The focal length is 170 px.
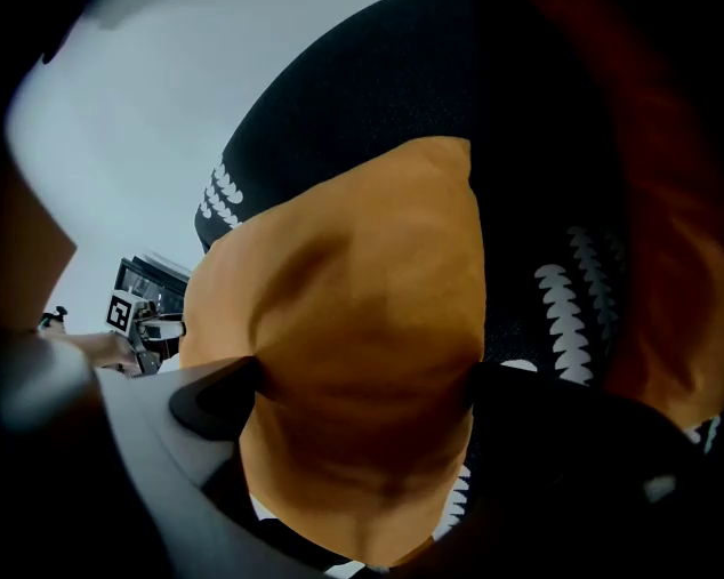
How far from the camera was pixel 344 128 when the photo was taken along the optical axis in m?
0.125

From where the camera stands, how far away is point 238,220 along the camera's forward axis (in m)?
0.259

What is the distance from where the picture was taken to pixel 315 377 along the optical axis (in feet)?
0.260

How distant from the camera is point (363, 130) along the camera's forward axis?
12.3 centimetres

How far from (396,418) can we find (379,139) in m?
0.203

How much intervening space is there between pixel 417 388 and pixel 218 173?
0.371 meters

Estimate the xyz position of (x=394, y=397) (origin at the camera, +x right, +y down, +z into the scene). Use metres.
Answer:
(0.015, 0.050, 0.071)

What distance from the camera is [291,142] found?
14.4cm

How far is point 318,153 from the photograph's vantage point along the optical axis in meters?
0.148

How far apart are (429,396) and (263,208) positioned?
287 millimetres

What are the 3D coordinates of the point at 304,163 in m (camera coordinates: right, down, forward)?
(-0.064, -0.138, 0.160)

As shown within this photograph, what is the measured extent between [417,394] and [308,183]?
0.712 ft

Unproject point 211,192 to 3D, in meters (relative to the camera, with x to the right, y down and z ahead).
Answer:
(-0.277, -0.177, 0.231)

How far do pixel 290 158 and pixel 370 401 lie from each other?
0.765ft

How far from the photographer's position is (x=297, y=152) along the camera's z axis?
15.1 centimetres

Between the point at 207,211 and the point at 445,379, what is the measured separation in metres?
0.468

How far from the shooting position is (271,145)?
0.496ft

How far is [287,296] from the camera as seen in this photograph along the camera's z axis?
9.5 cm
